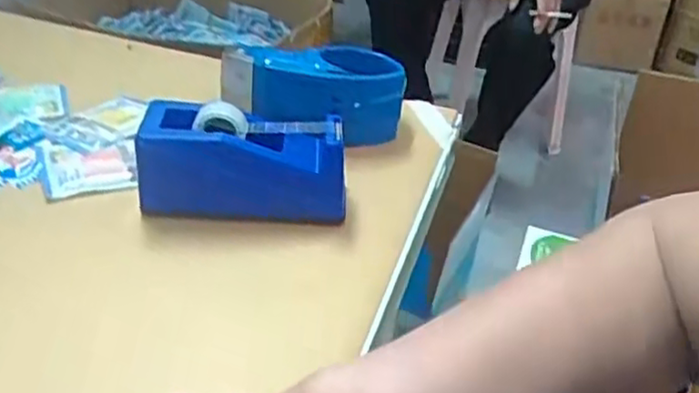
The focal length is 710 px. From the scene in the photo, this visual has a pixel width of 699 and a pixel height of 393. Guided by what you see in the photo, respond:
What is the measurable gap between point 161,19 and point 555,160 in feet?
3.367

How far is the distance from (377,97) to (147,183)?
8.35 inches

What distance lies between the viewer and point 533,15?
1280 mm

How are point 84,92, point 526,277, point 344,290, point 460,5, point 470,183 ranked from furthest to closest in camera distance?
1. point 460,5
2. point 84,92
3. point 470,183
4. point 344,290
5. point 526,277

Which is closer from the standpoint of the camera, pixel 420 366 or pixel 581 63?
pixel 420 366

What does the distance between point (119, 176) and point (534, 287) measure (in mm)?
339

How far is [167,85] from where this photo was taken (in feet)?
2.536

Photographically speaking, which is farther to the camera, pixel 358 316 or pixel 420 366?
pixel 358 316

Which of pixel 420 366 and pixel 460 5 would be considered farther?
pixel 460 5

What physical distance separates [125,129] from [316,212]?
0.200 meters

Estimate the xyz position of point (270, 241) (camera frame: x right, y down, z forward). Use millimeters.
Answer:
(-57, 33, 514)

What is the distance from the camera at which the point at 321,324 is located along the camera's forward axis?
1.639ft

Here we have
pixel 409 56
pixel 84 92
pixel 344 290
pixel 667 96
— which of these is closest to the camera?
pixel 344 290

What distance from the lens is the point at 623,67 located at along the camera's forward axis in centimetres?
229.6

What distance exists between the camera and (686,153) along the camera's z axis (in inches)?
27.72

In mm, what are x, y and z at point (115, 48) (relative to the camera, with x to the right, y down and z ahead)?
(-252, -159, 763)

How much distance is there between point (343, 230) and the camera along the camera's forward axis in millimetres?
529

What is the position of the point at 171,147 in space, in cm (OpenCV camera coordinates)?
(-12.4, -3.4, 49.3)

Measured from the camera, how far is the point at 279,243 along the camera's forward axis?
51.3 centimetres

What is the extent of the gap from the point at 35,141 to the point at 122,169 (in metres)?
0.079

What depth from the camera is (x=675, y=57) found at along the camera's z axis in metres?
2.141

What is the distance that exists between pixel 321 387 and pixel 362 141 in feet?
1.141

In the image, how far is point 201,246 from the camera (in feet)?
1.713
